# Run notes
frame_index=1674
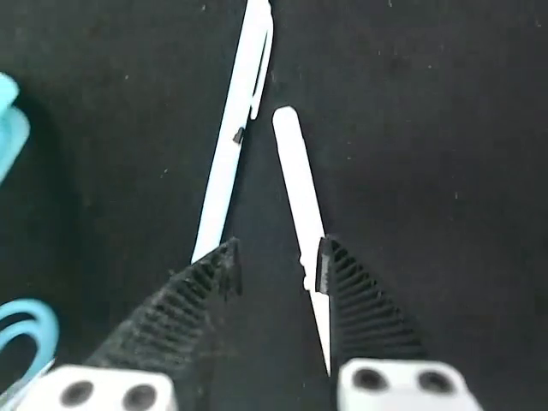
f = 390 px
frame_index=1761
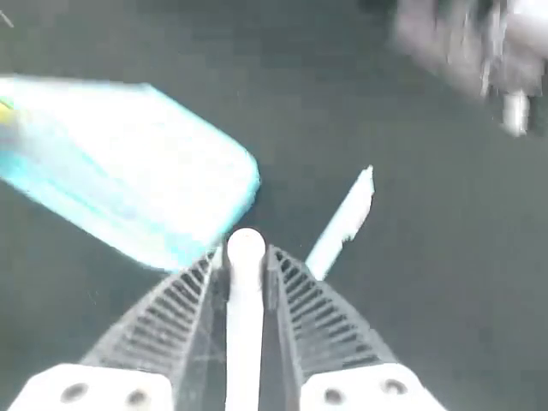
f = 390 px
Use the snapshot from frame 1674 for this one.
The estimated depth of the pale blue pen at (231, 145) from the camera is 7 inches.
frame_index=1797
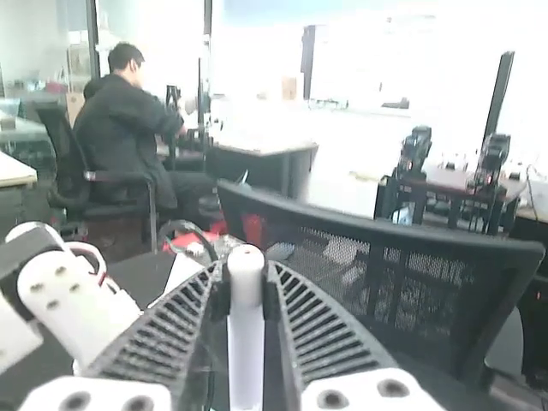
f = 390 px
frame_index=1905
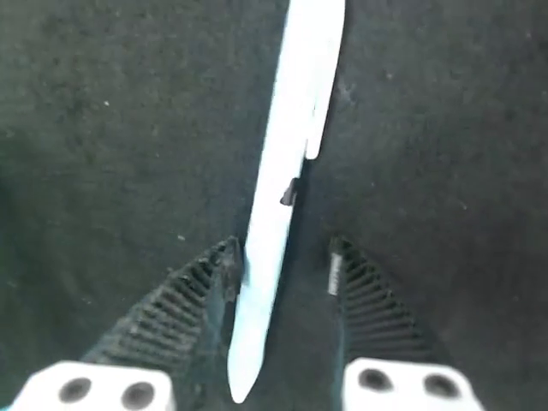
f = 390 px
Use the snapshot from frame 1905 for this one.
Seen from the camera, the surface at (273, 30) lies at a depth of 4 inches.
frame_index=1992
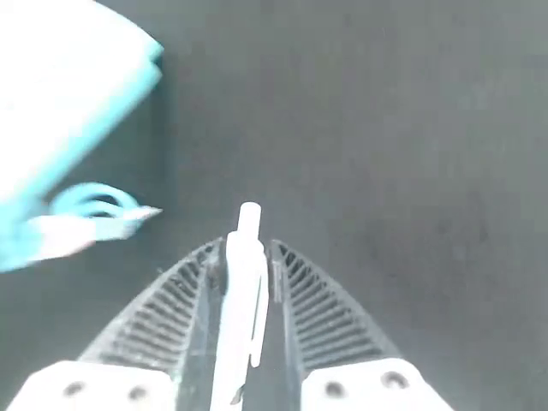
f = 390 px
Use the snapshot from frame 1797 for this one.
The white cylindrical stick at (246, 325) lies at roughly 5 inches from the camera.
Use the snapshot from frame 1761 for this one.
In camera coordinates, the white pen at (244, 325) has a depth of 5 inches.
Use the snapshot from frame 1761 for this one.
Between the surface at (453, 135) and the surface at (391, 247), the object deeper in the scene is the surface at (453, 135).
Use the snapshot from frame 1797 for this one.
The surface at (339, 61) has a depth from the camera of 99 inches.
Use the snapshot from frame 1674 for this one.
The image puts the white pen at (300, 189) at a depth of 7 inches.
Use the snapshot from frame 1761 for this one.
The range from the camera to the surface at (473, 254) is 15 inches.
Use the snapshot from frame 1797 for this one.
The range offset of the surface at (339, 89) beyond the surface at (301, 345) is 97 inches.
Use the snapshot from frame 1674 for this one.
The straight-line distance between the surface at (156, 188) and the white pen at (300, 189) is 3 inches.
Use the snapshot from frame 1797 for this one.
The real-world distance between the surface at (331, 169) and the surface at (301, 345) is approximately 103 inches.
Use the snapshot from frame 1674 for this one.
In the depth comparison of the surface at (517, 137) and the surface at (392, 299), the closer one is the surface at (392, 299).
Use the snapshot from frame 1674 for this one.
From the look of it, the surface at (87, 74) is 7 inches from the camera.
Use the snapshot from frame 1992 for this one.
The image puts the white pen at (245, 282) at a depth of 5 inches.
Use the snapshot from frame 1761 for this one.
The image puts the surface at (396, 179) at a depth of 15 inches.
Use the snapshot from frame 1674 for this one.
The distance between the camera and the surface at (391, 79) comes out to 7 inches.
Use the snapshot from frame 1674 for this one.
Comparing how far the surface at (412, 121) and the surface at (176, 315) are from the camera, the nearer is the surface at (176, 315).
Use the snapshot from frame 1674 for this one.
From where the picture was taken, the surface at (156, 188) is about 7 inches away.
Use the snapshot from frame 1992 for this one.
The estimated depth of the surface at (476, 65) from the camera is 12 inches.
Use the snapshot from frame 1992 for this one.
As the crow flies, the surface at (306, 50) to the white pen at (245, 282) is 8 inches.
